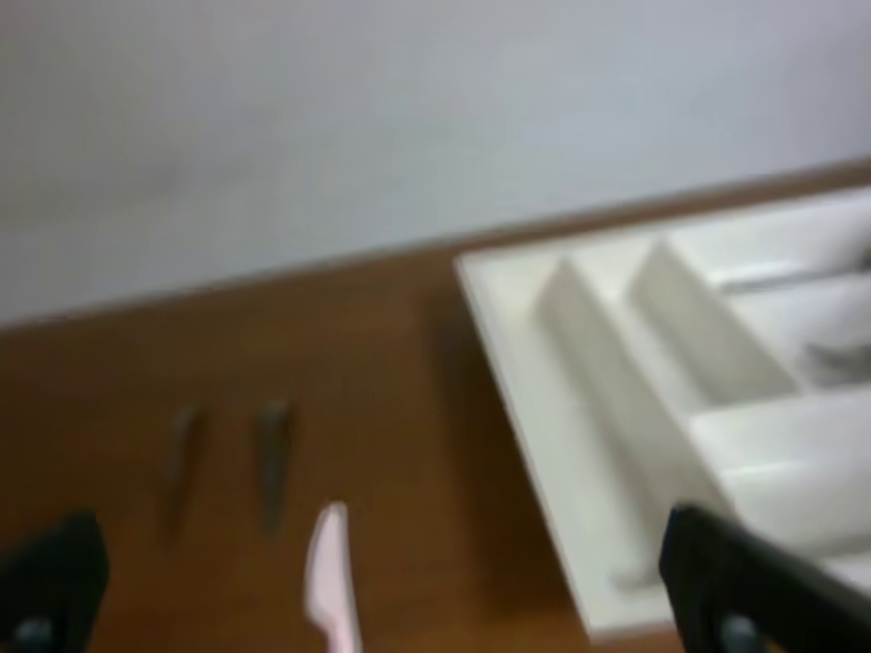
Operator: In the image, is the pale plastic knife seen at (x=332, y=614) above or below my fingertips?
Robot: Below.
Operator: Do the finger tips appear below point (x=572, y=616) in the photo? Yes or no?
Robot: No.
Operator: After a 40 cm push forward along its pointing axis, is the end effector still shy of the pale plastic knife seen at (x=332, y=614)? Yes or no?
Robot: No.
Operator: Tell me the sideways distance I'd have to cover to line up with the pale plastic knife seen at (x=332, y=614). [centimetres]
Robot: Left: 3.1 cm.
